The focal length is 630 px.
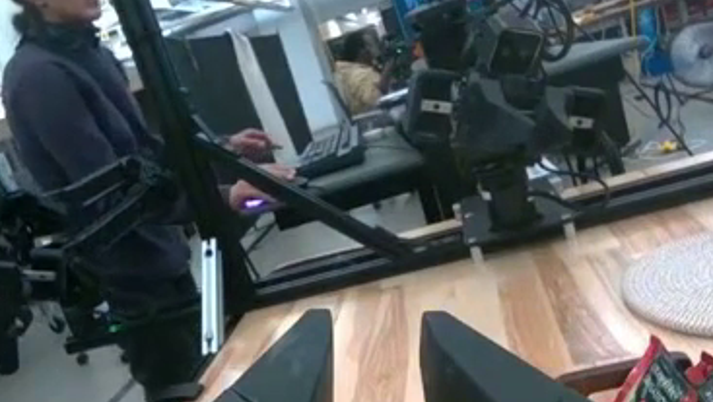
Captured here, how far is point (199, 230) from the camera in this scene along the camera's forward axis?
0.80 m

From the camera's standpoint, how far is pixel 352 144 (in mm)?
1268

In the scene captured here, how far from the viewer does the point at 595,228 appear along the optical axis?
72.4 centimetres

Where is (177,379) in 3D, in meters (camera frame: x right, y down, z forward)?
(-0.198, 0.198, 0.683)

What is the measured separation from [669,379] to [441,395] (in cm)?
25.6

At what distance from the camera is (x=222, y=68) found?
4.30m

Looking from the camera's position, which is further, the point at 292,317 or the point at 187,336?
the point at 187,336

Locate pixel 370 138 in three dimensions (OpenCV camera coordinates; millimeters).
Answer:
(27, -135, 1391)

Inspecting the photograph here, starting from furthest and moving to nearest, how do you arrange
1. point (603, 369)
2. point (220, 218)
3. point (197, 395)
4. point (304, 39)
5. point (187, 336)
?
point (304, 39) > point (187, 336) > point (220, 218) > point (197, 395) > point (603, 369)

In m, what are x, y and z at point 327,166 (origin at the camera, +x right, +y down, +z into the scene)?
(-0.059, -0.068, 1.249)

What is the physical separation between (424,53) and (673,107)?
4152 millimetres

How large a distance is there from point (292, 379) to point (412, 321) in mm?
566

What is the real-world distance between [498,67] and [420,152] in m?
0.55

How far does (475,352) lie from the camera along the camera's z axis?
3.47 inches

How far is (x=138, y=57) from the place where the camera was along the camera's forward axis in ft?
2.45

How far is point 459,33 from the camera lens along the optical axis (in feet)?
2.05

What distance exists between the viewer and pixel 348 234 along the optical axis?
774 mm

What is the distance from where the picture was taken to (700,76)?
4.65 metres

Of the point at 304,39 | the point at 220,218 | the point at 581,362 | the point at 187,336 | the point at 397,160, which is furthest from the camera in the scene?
the point at 304,39

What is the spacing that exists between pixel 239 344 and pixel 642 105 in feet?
13.88

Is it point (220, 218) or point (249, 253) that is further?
point (249, 253)

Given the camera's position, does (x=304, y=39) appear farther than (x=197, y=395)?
Yes

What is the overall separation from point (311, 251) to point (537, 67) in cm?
43.5
